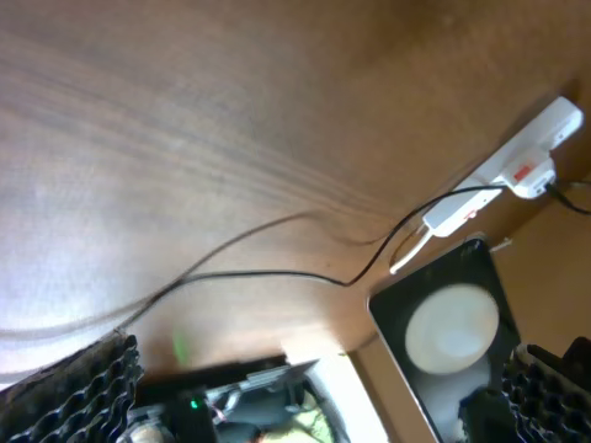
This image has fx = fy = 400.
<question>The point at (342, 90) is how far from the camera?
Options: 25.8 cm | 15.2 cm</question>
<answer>25.8 cm</answer>
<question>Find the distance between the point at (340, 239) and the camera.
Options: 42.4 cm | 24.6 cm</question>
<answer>42.4 cm</answer>
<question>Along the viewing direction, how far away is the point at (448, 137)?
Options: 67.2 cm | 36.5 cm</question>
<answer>36.5 cm</answer>
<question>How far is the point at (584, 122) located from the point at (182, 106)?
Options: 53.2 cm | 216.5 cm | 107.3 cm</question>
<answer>53.2 cm</answer>
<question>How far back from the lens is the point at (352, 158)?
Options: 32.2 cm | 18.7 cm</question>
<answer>32.2 cm</answer>
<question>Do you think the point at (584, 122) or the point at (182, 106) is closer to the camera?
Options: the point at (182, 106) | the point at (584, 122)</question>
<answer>the point at (182, 106)</answer>
